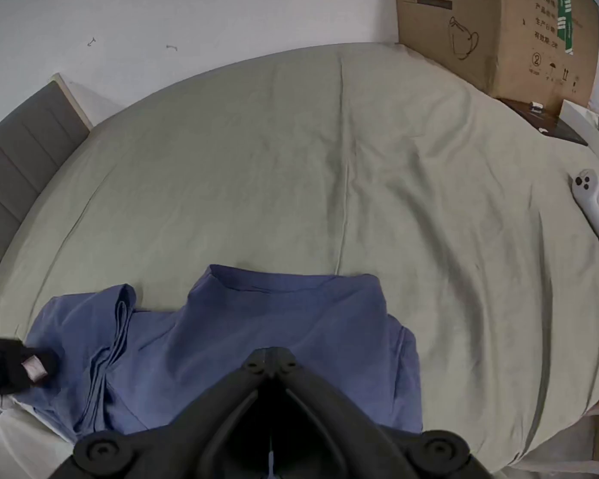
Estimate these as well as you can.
(1) Does the spot at pixel (120, 242) or the spot at pixel (241, 379) sit farther from the camera?
Solution: the spot at pixel (120, 242)
(2) Give me the range from the camera to the spot at pixel (178, 450).
Solution: 3.9 cm
(3) What's the distance to the spot at pixel (470, 187) from the camera position?
Solution: 25.0 cm
